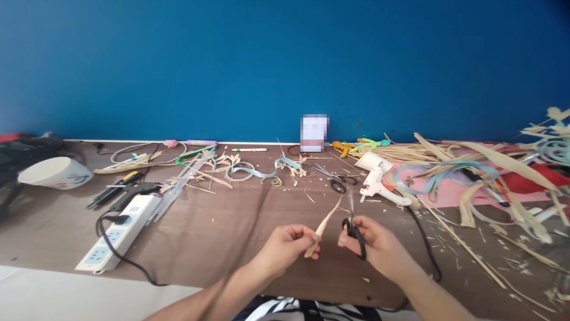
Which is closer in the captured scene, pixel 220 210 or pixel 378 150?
pixel 220 210

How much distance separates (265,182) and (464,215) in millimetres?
469

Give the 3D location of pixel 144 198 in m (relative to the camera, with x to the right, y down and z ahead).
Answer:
(-0.352, 0.128, 0.392)

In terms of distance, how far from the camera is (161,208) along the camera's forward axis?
1.295 ft

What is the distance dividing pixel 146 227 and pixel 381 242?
0.488m

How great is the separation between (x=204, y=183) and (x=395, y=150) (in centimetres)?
57.7

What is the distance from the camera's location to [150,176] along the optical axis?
1.570 feet

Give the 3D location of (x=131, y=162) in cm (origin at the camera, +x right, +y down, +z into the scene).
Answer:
(-50.2, 0.9, 51.4)

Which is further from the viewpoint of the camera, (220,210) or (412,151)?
(412,151)

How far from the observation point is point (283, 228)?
265 millimetres

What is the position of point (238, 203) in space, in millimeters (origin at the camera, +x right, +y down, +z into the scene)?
(-118, 146, 401)

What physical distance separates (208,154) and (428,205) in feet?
2.059

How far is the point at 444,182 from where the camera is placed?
41.8cm

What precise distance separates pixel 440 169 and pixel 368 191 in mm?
218

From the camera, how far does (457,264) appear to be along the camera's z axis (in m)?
0.294

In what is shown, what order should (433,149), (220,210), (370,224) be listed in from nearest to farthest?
(370,224), (220,210), (433,149)

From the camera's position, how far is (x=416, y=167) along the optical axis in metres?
0.453

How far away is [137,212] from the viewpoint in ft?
1.200

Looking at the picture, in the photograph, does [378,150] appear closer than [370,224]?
No

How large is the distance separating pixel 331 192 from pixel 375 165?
0.151m

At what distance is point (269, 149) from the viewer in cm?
54.3

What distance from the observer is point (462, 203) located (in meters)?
0.373

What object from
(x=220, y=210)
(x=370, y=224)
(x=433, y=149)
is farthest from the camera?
(x=433, y=149)
